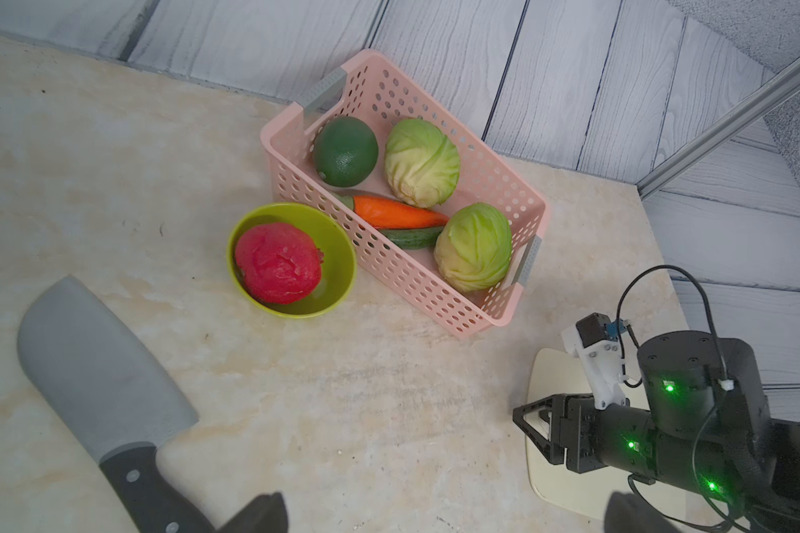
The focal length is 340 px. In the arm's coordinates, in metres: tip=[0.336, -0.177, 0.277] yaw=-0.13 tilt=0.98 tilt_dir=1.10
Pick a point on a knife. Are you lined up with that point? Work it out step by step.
Knife: pixel (108, 376)
Spot straight below the gripper: (306, 482)
Error right in the image ~ -0.162 m
Error up in the image ~ 0.073 m
Image right, in the arm's axes = (cos(yaw), sin(yaw)) = (cos(-0.13), sin(-0.13)) = (0.992, -0.130)
Image up, in the arm's axes = (-sin(yaw), cos(yaw)) = (0.130, 0.992)
Move = error right * image right + error up * image up = -0.162 * (0.992, -0.130) + 0.073 * (0.130, 0.992) = (-0.151, 0.093) m
Goal = tip + move = (0.336, -0.177) + (-0.151, 0.093) = (0.185, -0.084) m
Length of the move = sqrt((-0.151)**2 + 0.093**2) = 0.177 m
Lined up (within 0.02 m)? 0.177 >= 0.02, so no
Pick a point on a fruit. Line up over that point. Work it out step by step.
Fruit: pixel (279, 262)
Spot straight below the gripper: (306, 482)
Error right in the image ~ -0.056 m
Error up in the image ~ 0.159 m
Image right, in the arm's axes = (cos(yaw), sin(yaw)) = (cos(-0.13), sin(-0.13)) = (0.992, -0.130)
Image up, in the arm's axes = (-sin(yaw), cos(yaw)) = (0.130, 0.992)
Move = error right * image right + error up * image up = -0.056 * (0.992, -0.130) + 0.159 * (0.130, 0.992) = (-0.035, 0.165) m
Goal = tip + move = (0.336, -0.177) + (-0.035, 0.165) = (0.301, -0.012) m
Length of the move = sqrt((-0.035)**2 + 0.165**2) = 0.169 m
Lined up before the move (within 0.02 m)? 0.169 >= 0.02, so no
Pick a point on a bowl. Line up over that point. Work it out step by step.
Bowl: pixel (340, 238)
Spot straight below the gripper: (306, 482)
Error right in the image ~ -0.006 m (as if seen from straight overhead; perspective puts the point's pixel right of the landing spot)
Error up in the image ~ 0.210 m
Image right, in the arm's axes = (cos(yaw), sin(yaw)) = (cos(-0.13), sin(-0.13)) = (0.992, -0.130)
Image up, in the arm's axes = (-sin(yaw), cos(yaw)) = (0.130, 0.992)
Move = error right * image right + error up * image up = -0.006 * (0.992, -0.130) + 0.210 * (0.130, 0.992) = (0.021, 0.209) m
Goal = tip + move = (0.336, -0.177) + (0.021, 0.209) = (0.357, 0.032) m
Length of the move = sqrt(0.021**2 + 0.209**2) = 0.210 m
Lined up before the move (within 0.02 m)? 0.210 >= 0.02, so no
